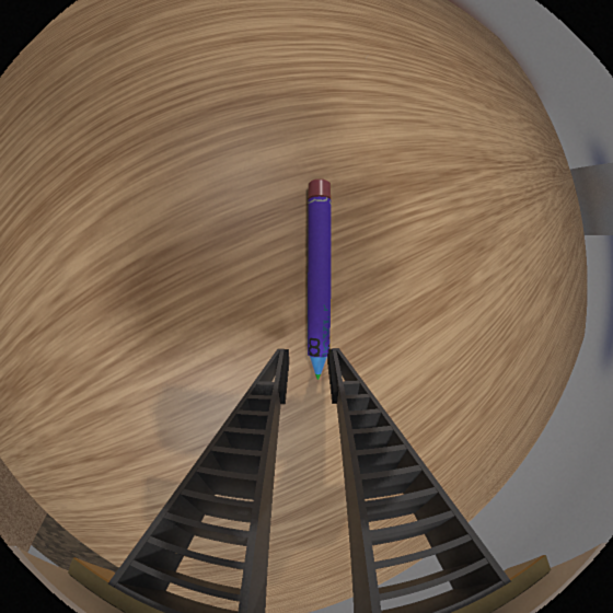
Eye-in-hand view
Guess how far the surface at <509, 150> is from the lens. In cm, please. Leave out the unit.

17.2

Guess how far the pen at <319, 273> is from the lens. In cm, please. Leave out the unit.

10.6

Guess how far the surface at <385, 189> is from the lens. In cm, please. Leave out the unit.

12.4

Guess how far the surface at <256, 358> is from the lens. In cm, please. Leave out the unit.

11.3

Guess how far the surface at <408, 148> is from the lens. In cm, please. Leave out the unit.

12.6

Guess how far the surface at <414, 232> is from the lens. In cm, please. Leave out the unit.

13.2

